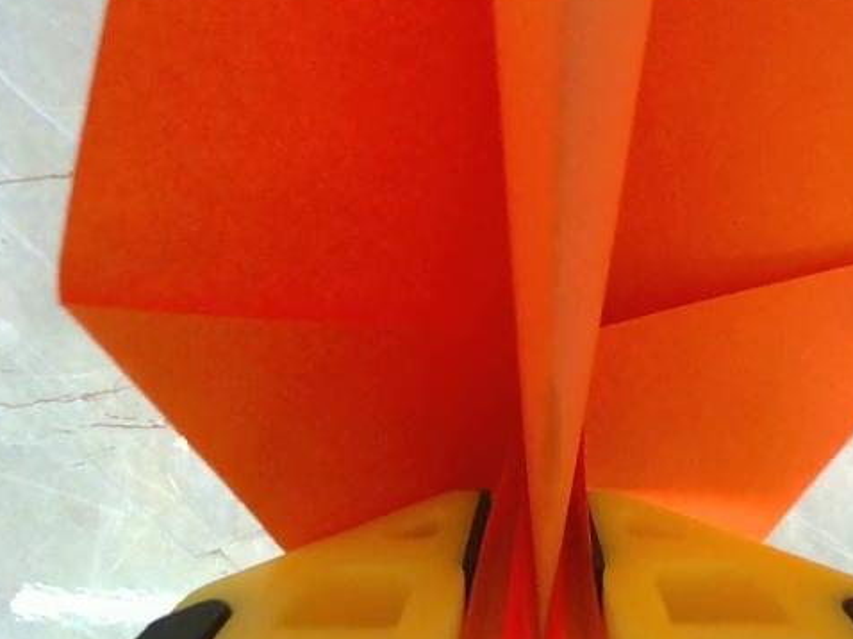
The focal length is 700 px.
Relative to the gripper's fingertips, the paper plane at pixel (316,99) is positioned 2.6 centimetres to the left, 5.3 centimetres up and 1.5 centimetres forward.
